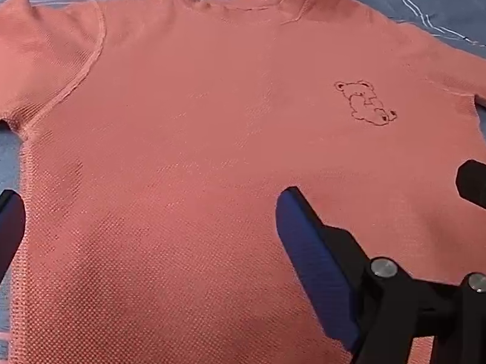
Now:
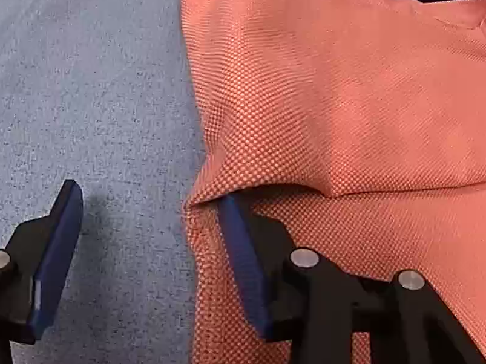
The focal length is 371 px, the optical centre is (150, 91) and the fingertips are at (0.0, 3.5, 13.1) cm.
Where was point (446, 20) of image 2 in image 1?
[247, 7]
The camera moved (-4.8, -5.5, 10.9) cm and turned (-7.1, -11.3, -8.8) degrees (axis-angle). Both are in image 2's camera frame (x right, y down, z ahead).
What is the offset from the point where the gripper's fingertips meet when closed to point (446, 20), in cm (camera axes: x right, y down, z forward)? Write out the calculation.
In image 1: (247, 7)
Lens distortion: too large to triangulate
Depth by eye ≈ 20.7 cm
Right of the camera ≈ 22.2 cm
Down from the camera ≈ -5.3 cm
Offset = (right, down, depth) - fingertips = (22.2, -5.3, 20.7) - (0.0, 3.5, 13.1) = (22.2, -8.8, 7.6) cm
Would the fingertips close on that exact spot? no
